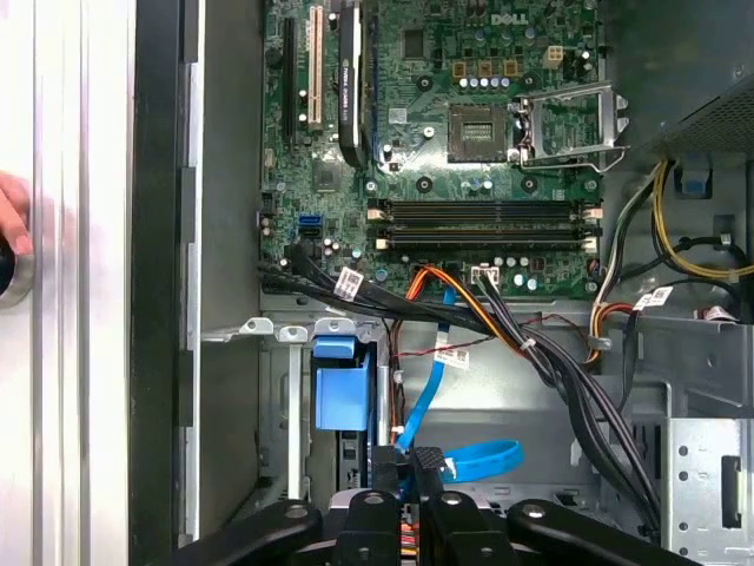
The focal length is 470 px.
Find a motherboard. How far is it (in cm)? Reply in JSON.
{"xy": [436, 129], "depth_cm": 33.9}
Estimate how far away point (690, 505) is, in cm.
18.5
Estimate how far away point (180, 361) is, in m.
0.19
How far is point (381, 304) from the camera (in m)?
0.27
